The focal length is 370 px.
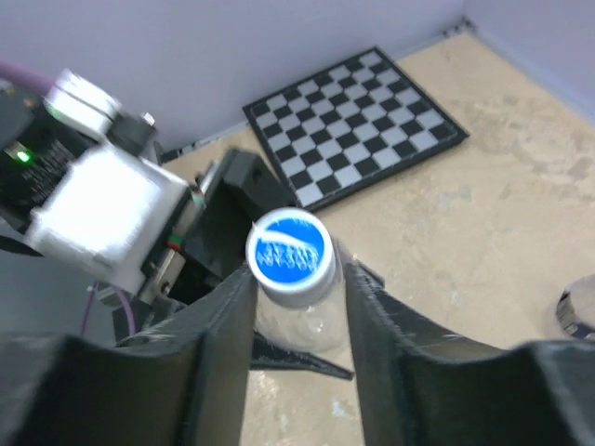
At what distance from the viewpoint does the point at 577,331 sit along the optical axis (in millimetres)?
386

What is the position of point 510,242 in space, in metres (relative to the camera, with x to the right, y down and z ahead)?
(0.293, 0.019, 0.515)

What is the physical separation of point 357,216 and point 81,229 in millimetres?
497

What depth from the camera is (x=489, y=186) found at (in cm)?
56.8

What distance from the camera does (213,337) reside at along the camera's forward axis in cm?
7.8

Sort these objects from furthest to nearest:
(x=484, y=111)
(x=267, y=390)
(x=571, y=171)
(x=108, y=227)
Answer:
(x=484, y=111)
(x=571, y=171)
(x=267, y=390)
(x=108, y=227)

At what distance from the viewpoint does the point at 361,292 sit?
0.110 m

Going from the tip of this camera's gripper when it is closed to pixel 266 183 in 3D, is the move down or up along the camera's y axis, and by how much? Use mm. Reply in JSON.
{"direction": "up", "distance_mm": 41}

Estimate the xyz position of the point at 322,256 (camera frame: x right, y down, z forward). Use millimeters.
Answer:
(6, 9, 120)

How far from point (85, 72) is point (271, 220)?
2.136 feet

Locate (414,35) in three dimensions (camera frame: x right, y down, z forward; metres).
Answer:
(0.243, -0.429, 0.806)

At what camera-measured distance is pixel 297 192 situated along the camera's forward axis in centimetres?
60.8

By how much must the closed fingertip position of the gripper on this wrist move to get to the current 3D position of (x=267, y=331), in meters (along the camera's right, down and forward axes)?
(-0.017, 0.033, 0.033)

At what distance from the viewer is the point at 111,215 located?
0.383ft

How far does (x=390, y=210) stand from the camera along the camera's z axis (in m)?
0.579

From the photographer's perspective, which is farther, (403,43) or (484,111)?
(403,43)

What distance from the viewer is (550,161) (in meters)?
0.570

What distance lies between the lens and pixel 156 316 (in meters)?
0.155

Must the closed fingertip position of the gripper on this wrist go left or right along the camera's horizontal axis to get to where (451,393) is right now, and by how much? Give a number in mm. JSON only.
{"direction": "right", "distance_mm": 21}

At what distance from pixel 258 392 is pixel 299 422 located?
66 millimetres

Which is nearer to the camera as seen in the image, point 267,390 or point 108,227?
point 108,227

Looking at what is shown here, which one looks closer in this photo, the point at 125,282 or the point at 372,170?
the point at 125,282

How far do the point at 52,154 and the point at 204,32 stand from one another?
554 mm

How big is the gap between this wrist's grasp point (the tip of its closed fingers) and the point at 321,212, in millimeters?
456

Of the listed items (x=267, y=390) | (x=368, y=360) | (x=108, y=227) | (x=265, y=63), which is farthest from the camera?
(x=265, y=63)

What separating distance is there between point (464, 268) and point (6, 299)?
75.6 cm

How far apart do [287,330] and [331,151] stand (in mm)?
502
